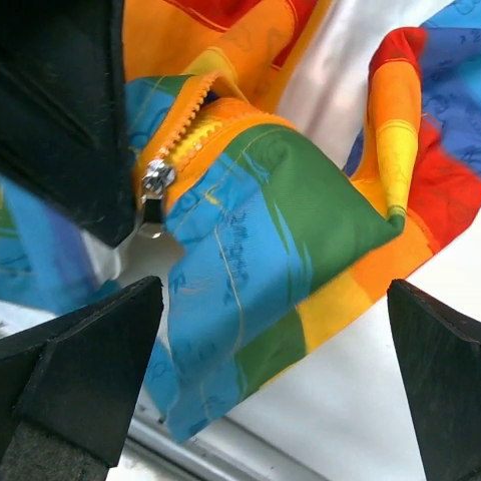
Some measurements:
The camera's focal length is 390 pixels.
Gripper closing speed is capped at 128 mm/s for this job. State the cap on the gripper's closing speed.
128 mm/s

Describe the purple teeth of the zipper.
The zipper teeth are orange, not purple.

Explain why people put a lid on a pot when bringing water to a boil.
A lid traps heat and steam, so the water boils sooner.

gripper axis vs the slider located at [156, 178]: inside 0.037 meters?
no

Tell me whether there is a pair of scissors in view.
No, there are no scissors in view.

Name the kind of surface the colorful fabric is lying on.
A smooth white surface

